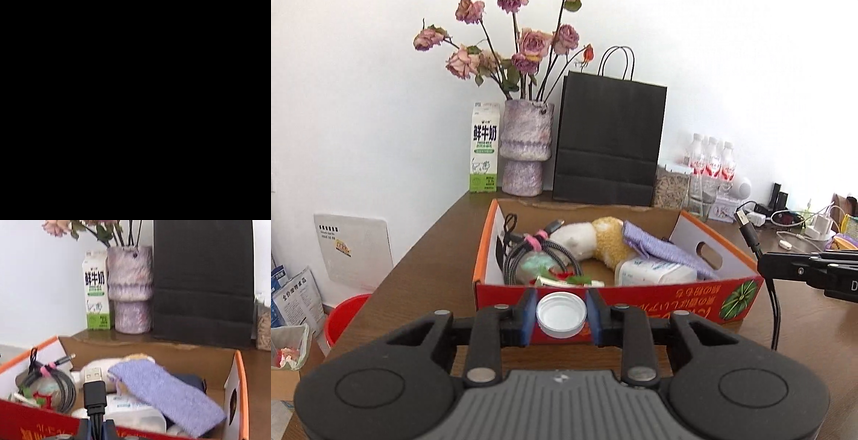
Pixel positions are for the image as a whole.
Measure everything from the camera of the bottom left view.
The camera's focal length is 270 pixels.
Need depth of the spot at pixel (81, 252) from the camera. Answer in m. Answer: 0.871 m
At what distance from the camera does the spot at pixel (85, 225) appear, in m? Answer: 0.672 m
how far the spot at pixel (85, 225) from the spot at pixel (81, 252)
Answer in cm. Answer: 20.5 cm
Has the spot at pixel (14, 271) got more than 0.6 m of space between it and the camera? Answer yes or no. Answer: yes
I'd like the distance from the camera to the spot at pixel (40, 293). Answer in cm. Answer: 99.6 cm
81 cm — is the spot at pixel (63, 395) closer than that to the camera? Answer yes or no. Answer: yes
